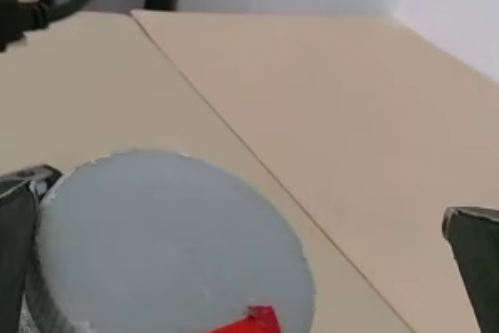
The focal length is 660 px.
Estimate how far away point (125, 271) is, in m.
0.097
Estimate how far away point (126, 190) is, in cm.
11.1
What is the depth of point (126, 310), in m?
0.093
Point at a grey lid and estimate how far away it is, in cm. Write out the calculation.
Position in the image: (158, 248)
Opposite edges: (40, 261), (312, 305)
Size in the image = √((312 − 40)² + (305 − 261)²) = 276 px
Physical size ≈ 4.2 cm
Distance from the camera = focal length × physical size / size in the image = 660 × 4.2 / 276 = 10.0 cm
